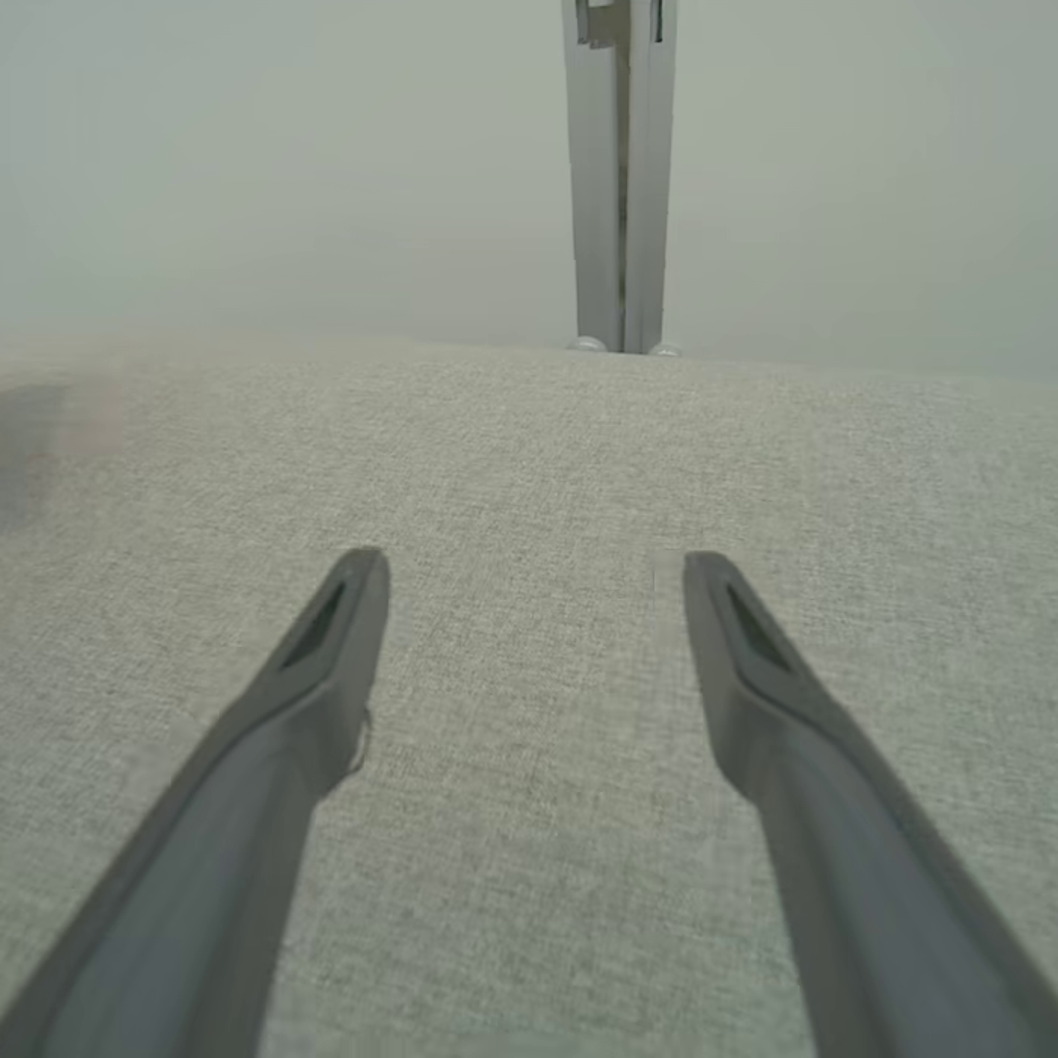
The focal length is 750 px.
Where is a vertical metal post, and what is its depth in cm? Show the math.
Position in the image: (603, 151)
Endpoints: (569, 161), (671, 161)
Size in pixels = 671 − 569 = 102 px
True size ≈ 7.9 cm
Depth = focal length × true size / size in pixels = 750 × 7.9 / 102 = 58.1 cm
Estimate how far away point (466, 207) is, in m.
0.625
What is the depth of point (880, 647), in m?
0.191
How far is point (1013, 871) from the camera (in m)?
0.144
